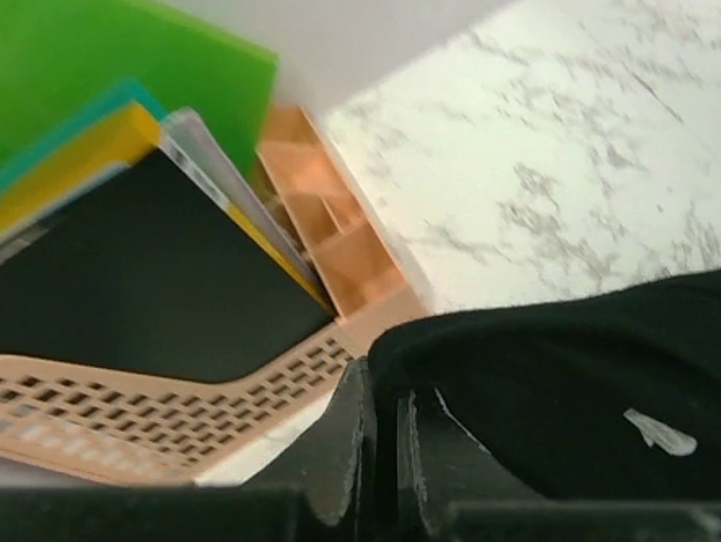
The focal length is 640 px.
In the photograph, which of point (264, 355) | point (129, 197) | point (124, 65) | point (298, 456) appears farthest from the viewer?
point (124, 65)

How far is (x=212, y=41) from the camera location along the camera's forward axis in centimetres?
61.9

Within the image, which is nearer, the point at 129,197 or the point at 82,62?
the point at 129,197

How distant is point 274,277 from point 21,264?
0.168 m

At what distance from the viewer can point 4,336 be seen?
401mm

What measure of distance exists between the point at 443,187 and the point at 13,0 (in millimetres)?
412

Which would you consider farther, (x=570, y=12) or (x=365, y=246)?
(x=570, y=12)

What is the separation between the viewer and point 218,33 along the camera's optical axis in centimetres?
62.8

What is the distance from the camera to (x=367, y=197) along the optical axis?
2.329 feet

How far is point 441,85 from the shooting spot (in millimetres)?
748

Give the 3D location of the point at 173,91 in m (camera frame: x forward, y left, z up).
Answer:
(0.612, 0.174, 0.167)

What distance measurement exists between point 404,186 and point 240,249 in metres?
0.294

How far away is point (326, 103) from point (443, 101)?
14.6cm

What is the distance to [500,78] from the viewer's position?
0.718 metres

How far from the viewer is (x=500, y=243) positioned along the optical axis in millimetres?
619

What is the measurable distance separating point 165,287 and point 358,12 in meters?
0.423

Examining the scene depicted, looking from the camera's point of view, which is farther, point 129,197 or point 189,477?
point 189,477

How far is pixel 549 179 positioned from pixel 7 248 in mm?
475

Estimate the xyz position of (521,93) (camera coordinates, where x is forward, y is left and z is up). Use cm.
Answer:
(69.8, -17.8, 19.5)

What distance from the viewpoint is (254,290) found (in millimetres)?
477

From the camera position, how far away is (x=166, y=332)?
0.464 metres

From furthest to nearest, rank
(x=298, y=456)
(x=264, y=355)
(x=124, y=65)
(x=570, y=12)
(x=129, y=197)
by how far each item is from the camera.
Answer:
1. (x=570, y=12)
2. (x=124, y=65)
3. (x=264, y=355)
4. (x=129, y=197)
5. (x=298, y=456)

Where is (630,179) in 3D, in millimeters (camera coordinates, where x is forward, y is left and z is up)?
(599, -259, 87)
